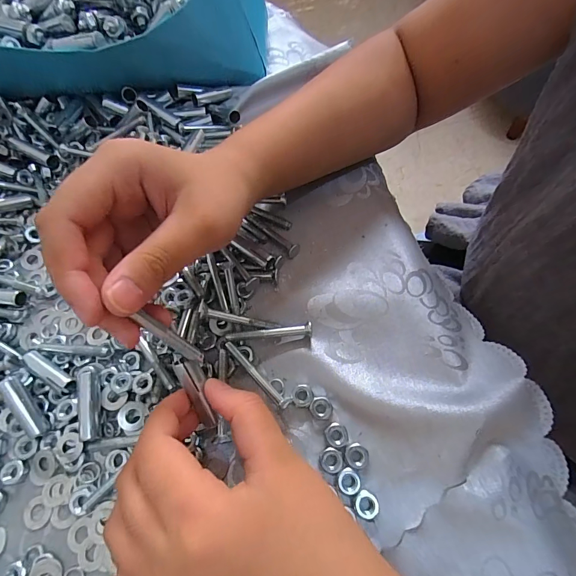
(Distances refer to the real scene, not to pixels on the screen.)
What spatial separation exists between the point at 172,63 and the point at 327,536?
0.341 m

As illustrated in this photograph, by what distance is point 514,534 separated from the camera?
0.599ft

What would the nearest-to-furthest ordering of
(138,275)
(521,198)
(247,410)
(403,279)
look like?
(138,275) → (247,410) → (403,279) → (521,198)

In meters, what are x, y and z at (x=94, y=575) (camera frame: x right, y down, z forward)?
(-0.103, 0.153, 0.185)

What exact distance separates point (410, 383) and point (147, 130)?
0.279 metres

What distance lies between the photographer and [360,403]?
213 millimetres

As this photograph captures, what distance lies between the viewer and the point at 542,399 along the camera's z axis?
0.211 metres

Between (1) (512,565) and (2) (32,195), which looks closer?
(1) (512,565)

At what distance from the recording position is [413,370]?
0.222 metres

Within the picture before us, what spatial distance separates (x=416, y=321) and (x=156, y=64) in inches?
11.35

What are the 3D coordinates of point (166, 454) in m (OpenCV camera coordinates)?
(-0.047, 0.065, 0.136)

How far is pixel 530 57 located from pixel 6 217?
0.411 metres

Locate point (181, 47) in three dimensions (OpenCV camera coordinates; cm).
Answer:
(-8.5, -19.2, 27.8)

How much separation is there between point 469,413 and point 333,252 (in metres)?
0.136

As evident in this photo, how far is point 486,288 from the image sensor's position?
0.979 ft

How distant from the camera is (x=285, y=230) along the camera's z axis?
27.1 centimetres

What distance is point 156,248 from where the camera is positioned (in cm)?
14.7

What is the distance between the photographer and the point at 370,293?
243 millimetres

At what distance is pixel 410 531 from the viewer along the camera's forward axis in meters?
0.183

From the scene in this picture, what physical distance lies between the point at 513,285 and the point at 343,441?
17.6cm

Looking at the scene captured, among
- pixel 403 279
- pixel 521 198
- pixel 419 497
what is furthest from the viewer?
pixel 521 198

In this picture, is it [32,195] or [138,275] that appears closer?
[138,275]

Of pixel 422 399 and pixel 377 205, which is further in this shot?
pixel 377 205
